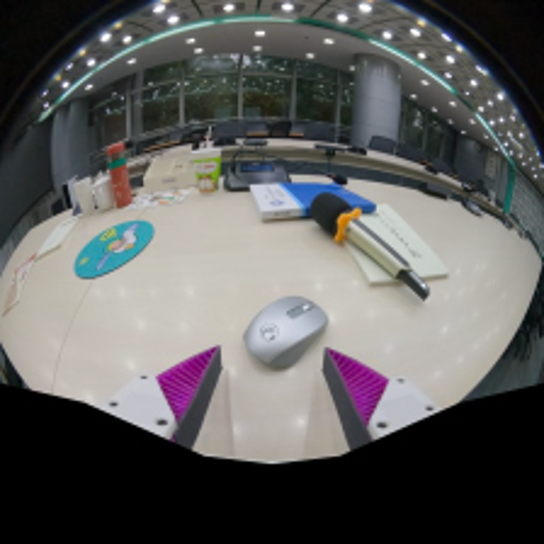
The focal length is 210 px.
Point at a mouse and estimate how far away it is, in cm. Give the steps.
Pixel: (280, 333)
Endpoints: (264, 308), (305, 349)
Span in the image = sqrt((305 - 264)**2 + (349 - 308)**2) = 58 px
Physical span ~ 6.0 cm
Depth = focal length * physical span / span in the image = 210 * 6.0 / 58 = 21.7 cm
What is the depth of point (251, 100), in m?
3.827
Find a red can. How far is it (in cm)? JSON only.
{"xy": [115, 151], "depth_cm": 43.0}
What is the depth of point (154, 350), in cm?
20.3
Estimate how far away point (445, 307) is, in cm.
26.0
